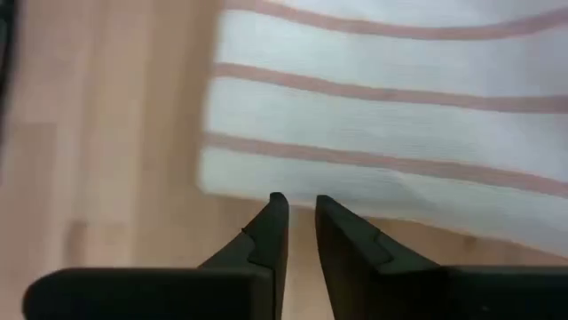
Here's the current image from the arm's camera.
estimated depth of the point at (358, 222) (centimeters) ... 8.0
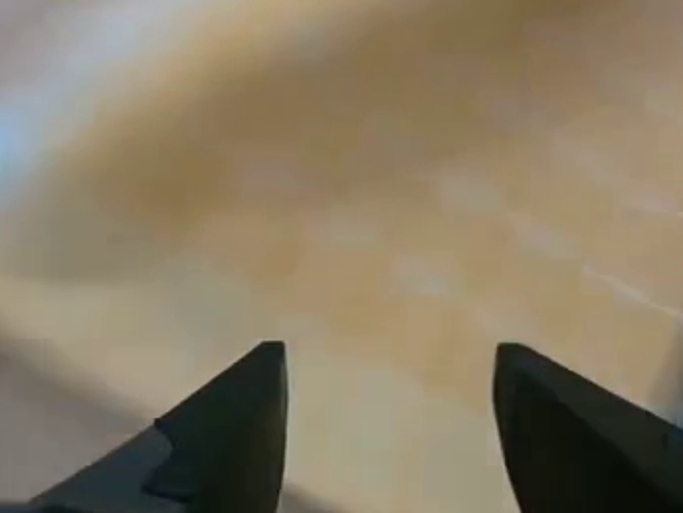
estimated depth of the point at (519, 92) (centimeters) ... 22.8
